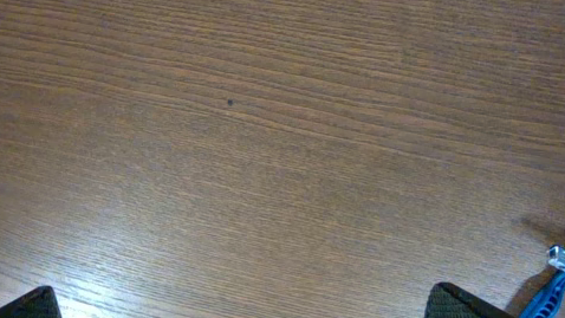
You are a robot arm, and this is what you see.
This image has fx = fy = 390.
The distance from the camera to point (52, 101) comes out to 0.265 m.
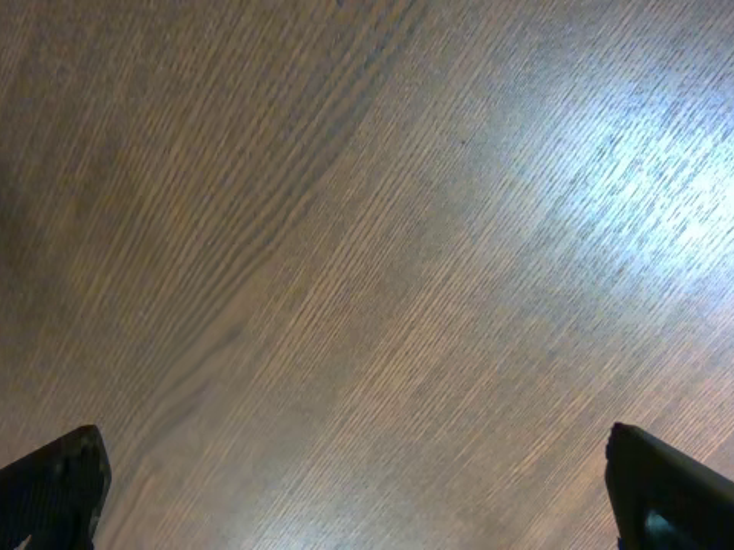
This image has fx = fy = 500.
The distance from the camera to point (722, 482) comes out to 0.074 m.
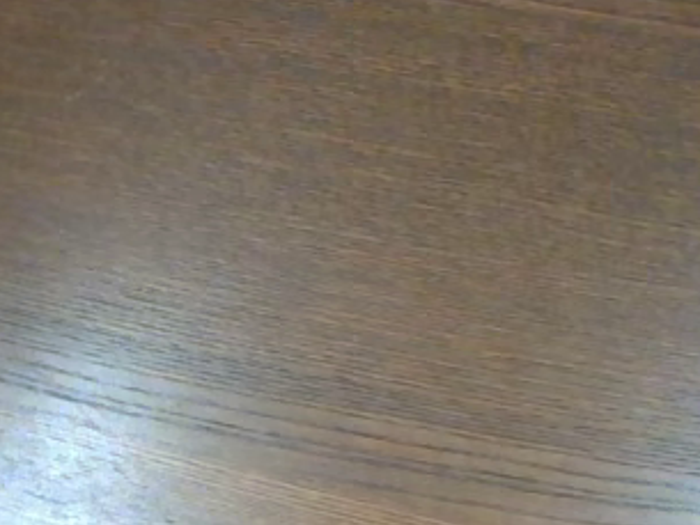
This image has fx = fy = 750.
The distance from the camera to point (239, 461) comes out to 0.285 m.
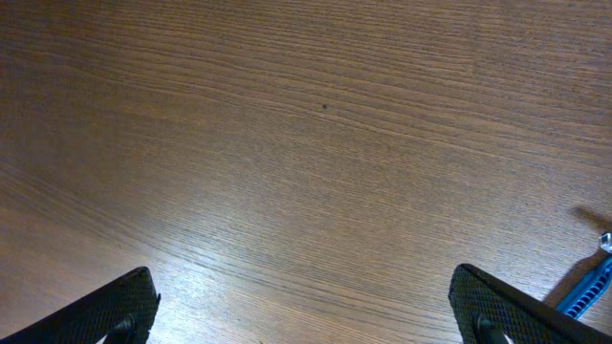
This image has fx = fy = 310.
The distance from the camera to point (269, 264) comes out to 0.289 m.
